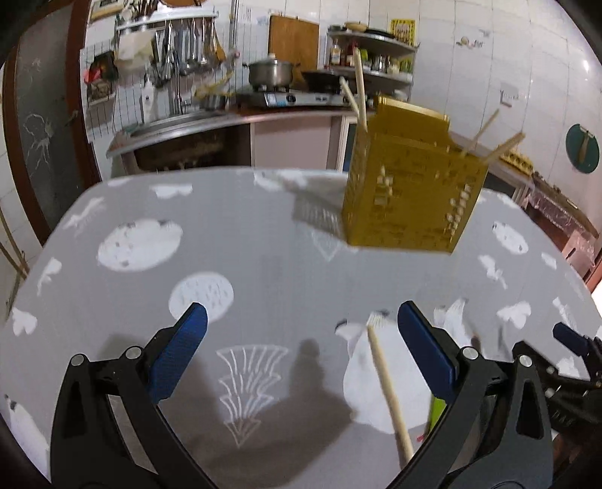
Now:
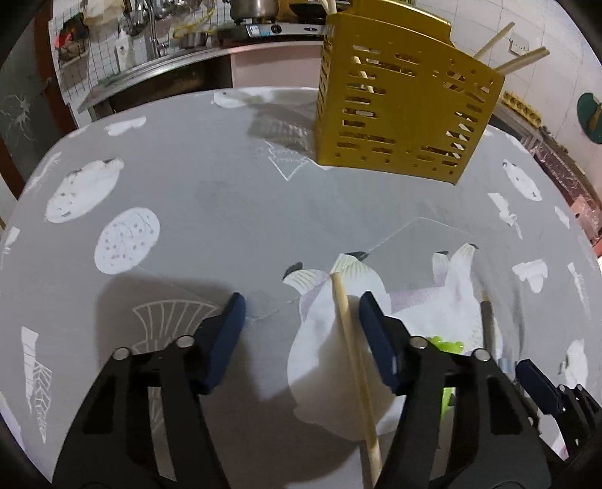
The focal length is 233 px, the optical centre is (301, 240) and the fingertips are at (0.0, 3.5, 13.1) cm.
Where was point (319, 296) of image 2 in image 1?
[359, 341]
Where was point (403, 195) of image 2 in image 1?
[412, 267]
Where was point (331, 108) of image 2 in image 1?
[361, 206]
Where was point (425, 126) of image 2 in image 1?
[428, 213]
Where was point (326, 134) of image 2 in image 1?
[356, 225]
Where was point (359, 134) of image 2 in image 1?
[380, 223]
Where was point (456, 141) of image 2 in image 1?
[451, 222]
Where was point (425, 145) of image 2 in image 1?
[428, 227]
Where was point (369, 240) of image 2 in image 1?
[390, 301]
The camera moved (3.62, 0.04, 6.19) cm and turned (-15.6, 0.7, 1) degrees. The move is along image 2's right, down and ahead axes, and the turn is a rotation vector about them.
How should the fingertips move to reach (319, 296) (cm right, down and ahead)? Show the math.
Match in image 1: (359, 341)
Lens distortion: too large to triangulate
Depth ≈ 12.6 cm
Right of the camera = (x - centre x) · depth / focal length = (319 - 301) · 12.6 / 233 = 1.0 cm
Down from the camera = (y - centre y) · depth / focal length = (296 - 240) · 12.6 / 233 = 3.0 cm
From the fingertips = (right, down, depth) - fingertips = (1.0, 3.0, 12.6) - (0.0, 3.5, 13.1) = (1.0, -0.5, -0.5) cm
Between the fingers? yes
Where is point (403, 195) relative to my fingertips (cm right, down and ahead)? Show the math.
Match in image 1: (412, 267)
Lens distortion: small
Without the rotation = (412, 267) rotated by (15.6, -0.7, -1) degrees = (409, 201)
Shift in x = 409 - 403 = 6 px, too small to triangulate
Depth ≈ 17.9 cm
Right of the camera ≈ 8.5 cm
Down from the camera ≈ -3.7 cm
From the fingertips = (right, down, depth) - fingertips = (8.5, -3.7, 17.9) - (0.0, 3.5, 13.1) = (8.5, -7.2, 4.8) cm
Between the fingers? no
